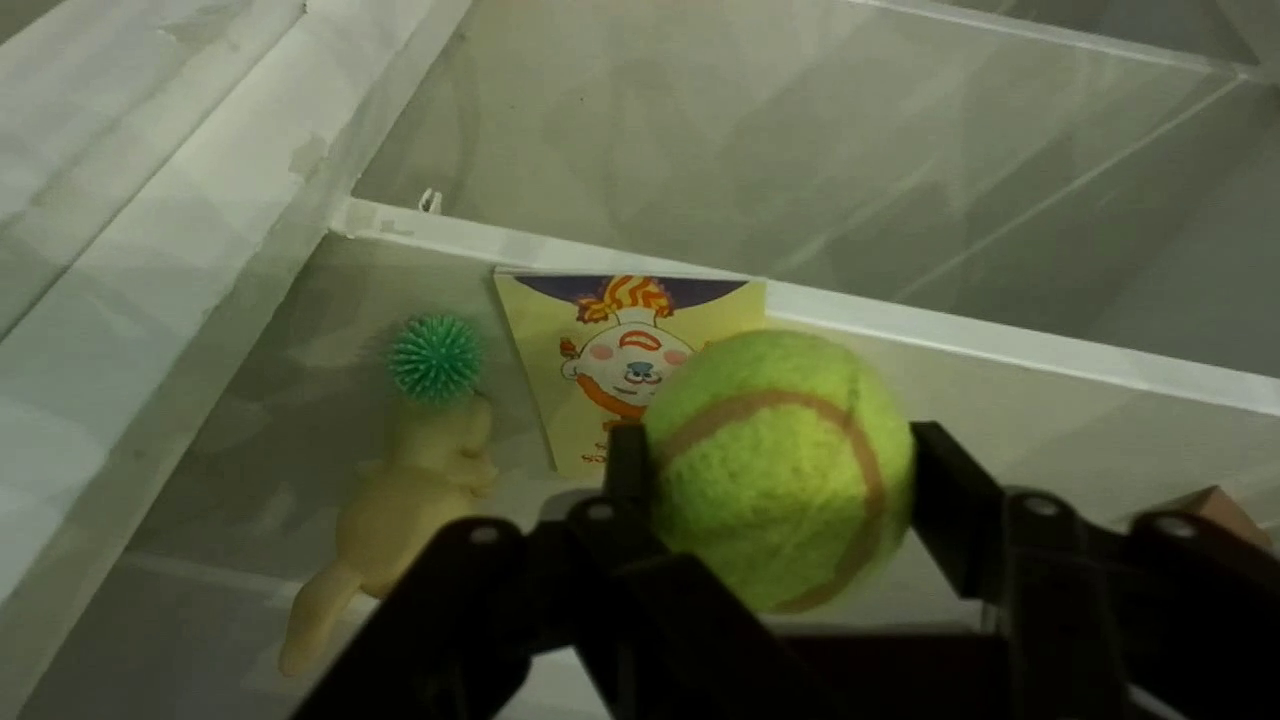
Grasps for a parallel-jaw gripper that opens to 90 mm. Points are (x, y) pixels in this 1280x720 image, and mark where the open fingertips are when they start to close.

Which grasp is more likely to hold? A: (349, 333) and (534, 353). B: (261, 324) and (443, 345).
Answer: A

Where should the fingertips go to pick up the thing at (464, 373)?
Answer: [[381, 338], [503, 353]]

